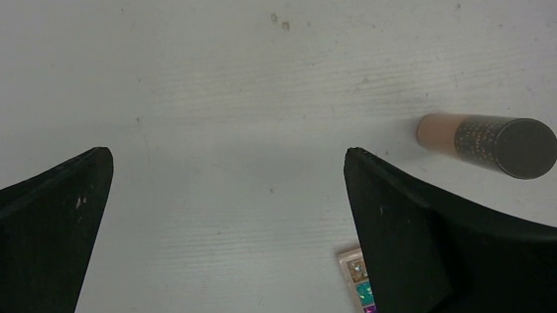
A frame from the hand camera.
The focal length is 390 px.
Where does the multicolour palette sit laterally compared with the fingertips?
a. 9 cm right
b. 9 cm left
a

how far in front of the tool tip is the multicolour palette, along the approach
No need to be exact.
2 cm

